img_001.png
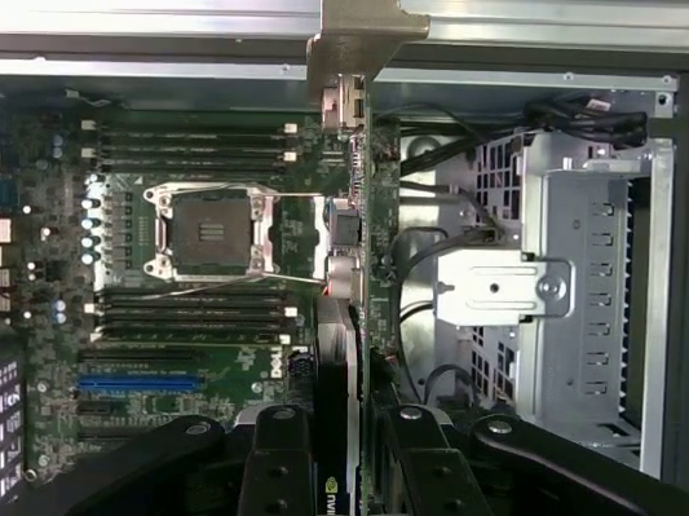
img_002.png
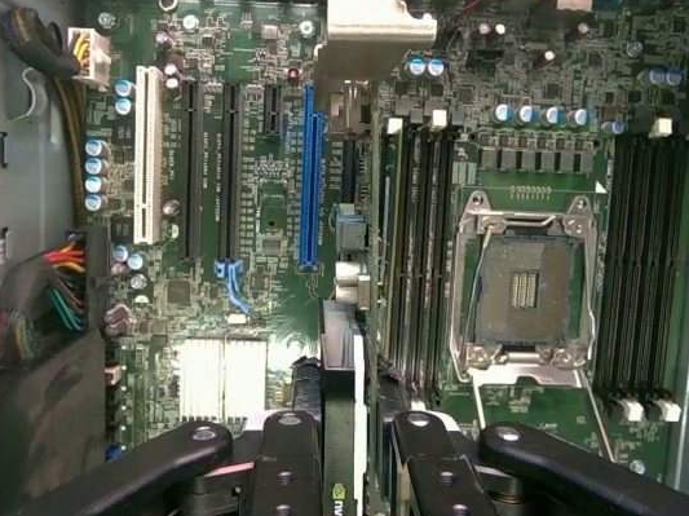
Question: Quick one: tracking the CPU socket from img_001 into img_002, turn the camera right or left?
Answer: right

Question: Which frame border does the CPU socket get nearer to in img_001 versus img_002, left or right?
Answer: left

